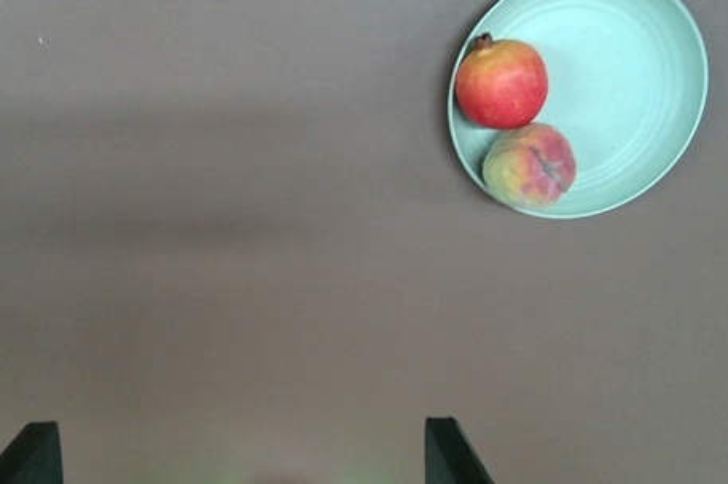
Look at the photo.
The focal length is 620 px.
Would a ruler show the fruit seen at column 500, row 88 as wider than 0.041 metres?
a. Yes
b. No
a. Yes
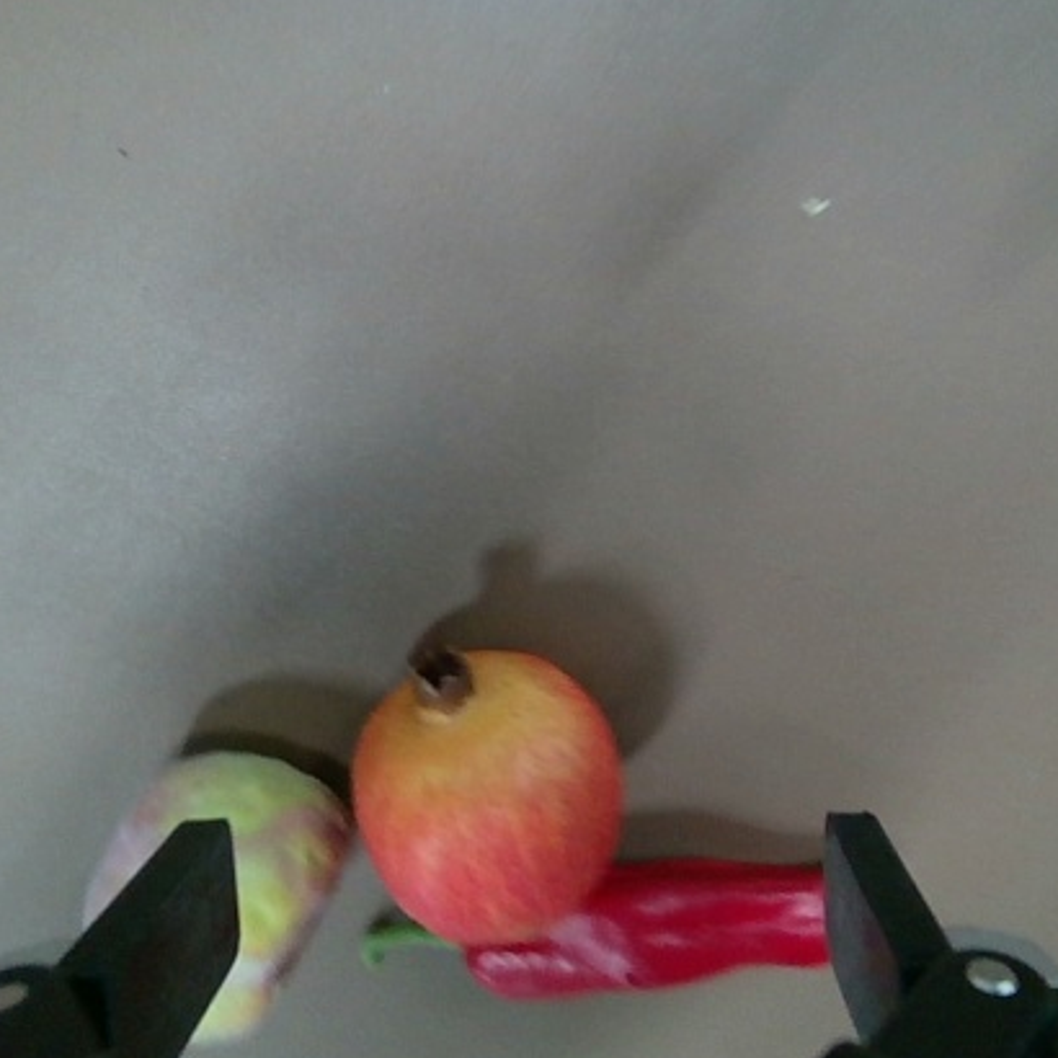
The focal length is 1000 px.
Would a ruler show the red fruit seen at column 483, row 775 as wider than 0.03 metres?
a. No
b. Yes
b. Yes
